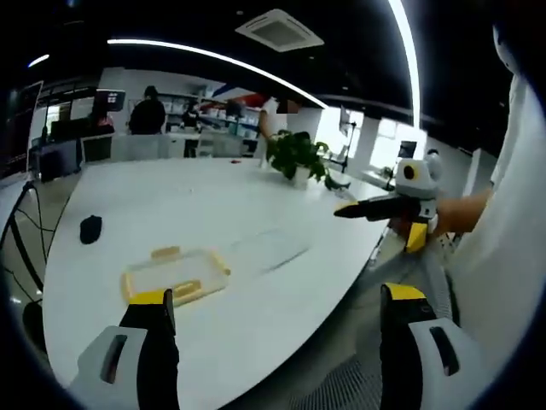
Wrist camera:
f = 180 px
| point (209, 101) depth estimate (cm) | 441.3 |
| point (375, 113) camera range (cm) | 450.8 |
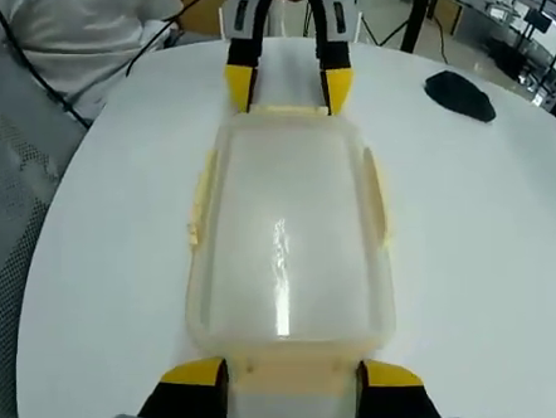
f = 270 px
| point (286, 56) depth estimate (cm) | 29.6 |
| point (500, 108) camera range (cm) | 28.1 |
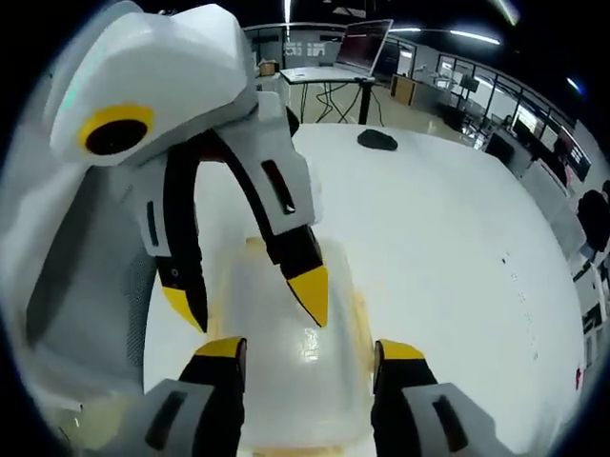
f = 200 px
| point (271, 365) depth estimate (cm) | 17.6 |
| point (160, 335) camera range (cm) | 18.2 |
